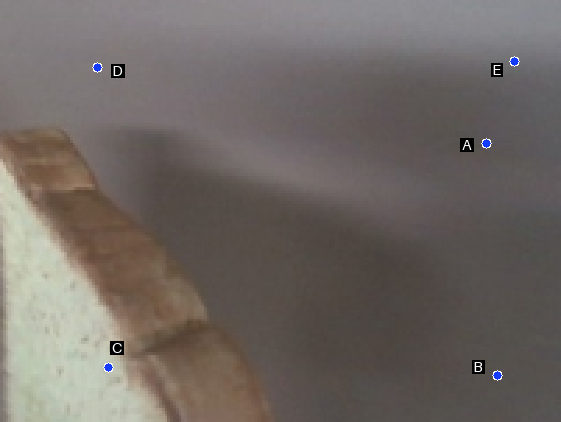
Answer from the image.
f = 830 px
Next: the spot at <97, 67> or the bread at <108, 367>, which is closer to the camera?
the bread at <108, 367>
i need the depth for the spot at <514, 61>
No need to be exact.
286mm
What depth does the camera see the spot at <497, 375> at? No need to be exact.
313mm
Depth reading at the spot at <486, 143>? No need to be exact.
294mm
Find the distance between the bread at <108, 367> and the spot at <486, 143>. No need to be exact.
180mm
